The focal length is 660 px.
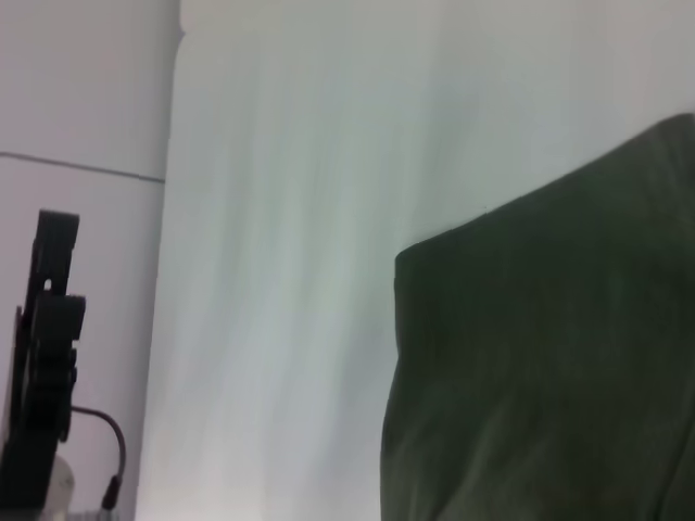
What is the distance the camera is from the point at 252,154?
0.570m

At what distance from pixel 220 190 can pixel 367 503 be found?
1.086ft

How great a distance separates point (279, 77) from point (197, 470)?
35.9 cm

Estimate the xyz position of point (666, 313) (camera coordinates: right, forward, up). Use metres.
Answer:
(0.120, 0.256, -0.020)

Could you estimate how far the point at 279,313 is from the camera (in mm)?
512

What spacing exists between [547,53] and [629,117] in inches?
2.31

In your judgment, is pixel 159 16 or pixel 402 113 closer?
pixel 402 113

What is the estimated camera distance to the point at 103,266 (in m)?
0.730

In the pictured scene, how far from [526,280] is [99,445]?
59.7cm

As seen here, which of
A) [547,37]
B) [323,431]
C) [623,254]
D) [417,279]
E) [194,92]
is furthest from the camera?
[194,92]

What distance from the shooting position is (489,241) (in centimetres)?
33.2

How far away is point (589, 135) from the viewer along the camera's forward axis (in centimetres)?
29.2

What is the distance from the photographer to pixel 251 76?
1.911 ft

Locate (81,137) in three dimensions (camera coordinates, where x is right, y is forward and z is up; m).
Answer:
(-0.291, 0.710, 0.134)

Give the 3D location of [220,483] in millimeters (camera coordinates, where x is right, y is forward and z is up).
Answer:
(-114, 567, -189)

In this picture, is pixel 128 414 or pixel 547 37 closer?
pixel 547 37

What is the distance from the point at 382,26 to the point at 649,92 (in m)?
0.205

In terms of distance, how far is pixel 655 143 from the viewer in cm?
26.5

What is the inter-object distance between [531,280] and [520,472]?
88mm

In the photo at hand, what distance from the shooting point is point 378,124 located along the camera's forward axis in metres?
0.424

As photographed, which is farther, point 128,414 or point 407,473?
point 128,414

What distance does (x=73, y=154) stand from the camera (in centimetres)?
70.6

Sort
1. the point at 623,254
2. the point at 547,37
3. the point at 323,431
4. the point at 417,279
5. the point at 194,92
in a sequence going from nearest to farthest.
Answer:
the point at 623,254 → the point at 547,37 → the point at 417,279 → the point at 323,431 → the point at 194,92
